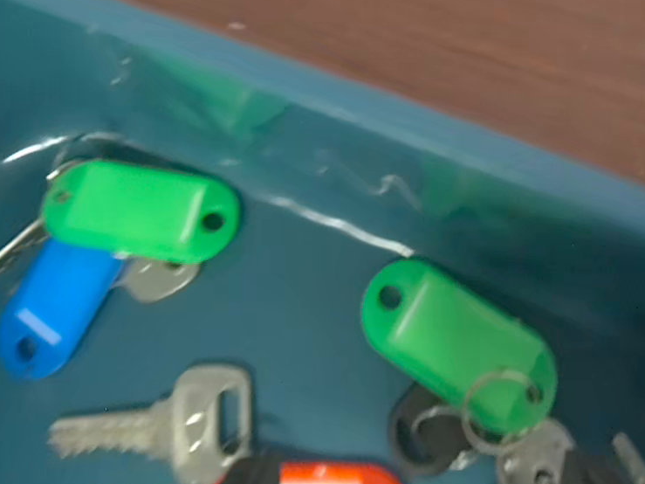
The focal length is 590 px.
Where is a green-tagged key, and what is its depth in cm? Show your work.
Position in the image: (441, 335)
Endpoints: (371, 282), (549, 408)
Size in pixels = sqrt((549 - 371)**2 + (408 - 282)**2) = 218 px
Physical size ~ 4.9 cm
Distance from the camera = focal length * physical size / size in pixels = 590 * 4.9 / 218 = 13.3 cm
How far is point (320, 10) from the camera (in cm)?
17.7
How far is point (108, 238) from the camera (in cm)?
15.1
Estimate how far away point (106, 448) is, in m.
0.150
